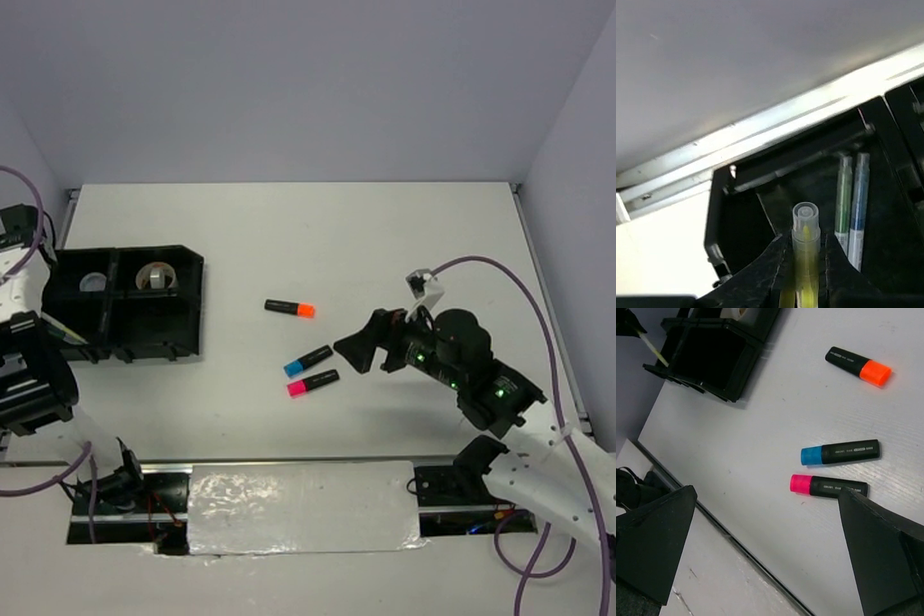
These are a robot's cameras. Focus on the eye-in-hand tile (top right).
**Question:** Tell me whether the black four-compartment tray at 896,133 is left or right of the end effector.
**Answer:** right

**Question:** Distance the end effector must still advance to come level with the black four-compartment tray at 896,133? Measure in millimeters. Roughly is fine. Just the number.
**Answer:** 62

